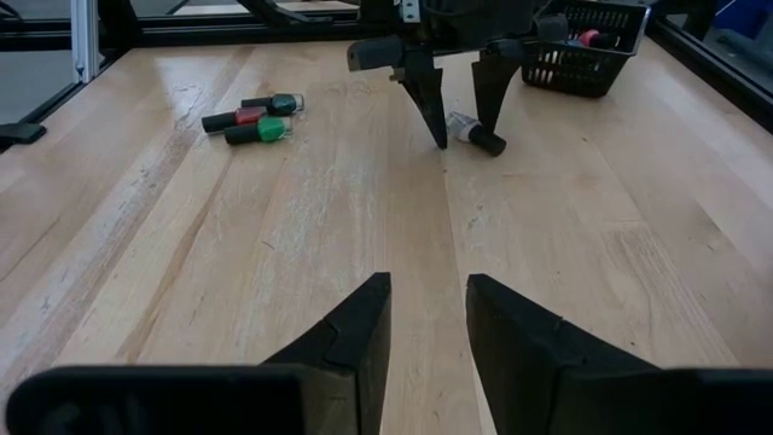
Prompt: How do I reposition the tool tip sideways and up or down so it's aimed at the small black basket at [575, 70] (millimetres)? Roughly is fine. Just the number. Use signs: + is left and down.
Response: [-175, -59]

Prompt: How do I reposition the tool tip sideways and up or down so it's aimed at the dark cap at [484, 138] (millimetres)? Roughly is fine. Just the number. Positive means left and down.
Response: [-72, -2]

Prompt: would 350 mm of forward travel leave the gripper short of the dark cap at [484, 138]
(yes/no)
Response: No.

Prompt: What's the along-axis gap between the gripper tips and the small black basket (millimetres)? Roughly is fine. Just the number.
Response: 322

